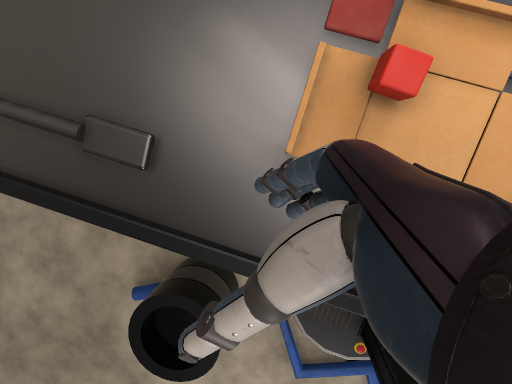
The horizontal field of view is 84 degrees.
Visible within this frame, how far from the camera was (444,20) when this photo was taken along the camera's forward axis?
14.44 inches

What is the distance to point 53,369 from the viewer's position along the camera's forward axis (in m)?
1.615

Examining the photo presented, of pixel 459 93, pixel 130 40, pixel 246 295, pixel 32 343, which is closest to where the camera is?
pixel 246 295

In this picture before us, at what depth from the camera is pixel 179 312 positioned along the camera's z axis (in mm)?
1162

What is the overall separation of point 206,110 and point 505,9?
1.324 ft

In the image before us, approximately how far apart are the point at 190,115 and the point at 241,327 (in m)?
0.391

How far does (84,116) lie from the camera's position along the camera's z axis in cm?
46.0

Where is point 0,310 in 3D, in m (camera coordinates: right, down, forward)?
(-1.452, 0.674, 1.602)

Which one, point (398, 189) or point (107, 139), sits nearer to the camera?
point (398, 189)

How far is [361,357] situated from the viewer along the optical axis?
111.1cm

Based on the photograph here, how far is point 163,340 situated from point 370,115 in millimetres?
1200

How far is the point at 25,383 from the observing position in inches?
65.16

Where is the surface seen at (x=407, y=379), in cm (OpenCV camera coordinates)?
(39.7, 49.2, 73.9)

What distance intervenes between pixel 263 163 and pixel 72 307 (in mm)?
1643

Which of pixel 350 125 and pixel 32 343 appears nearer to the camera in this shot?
pixel 350 125

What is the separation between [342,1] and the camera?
382mm

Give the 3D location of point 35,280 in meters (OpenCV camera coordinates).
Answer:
(-1.207, 0.485, 1.543)

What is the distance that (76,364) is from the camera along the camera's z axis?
1.590m

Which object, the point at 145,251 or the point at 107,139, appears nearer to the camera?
the point at 107,139

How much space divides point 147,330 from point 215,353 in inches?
11.64

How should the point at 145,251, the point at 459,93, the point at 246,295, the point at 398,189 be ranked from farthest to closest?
1. the point at 145,251
2. the point at 459,93
3. the point at 246,295
4. the point at 398,189

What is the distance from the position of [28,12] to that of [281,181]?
551 millimetres

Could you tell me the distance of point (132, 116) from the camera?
0.450m
